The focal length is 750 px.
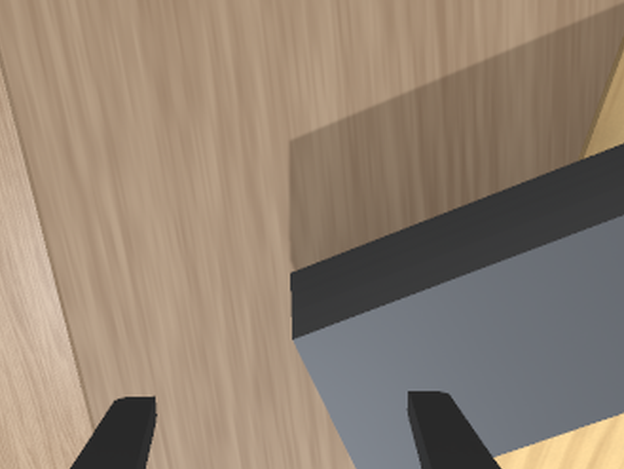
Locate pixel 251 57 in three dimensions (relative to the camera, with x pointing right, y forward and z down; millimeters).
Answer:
(-15, 185, -44)

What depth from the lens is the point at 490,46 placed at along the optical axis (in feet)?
0.61

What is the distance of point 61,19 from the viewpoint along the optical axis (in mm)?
179

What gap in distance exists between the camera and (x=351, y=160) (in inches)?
7.75

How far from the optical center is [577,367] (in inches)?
7.15

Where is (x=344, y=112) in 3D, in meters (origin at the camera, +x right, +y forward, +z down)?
(0.008, 0.192, -0.031)

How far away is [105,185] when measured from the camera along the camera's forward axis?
19.7 cm

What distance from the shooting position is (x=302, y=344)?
0.18m

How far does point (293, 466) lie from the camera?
9.33 inches

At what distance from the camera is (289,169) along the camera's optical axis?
0.20 metres
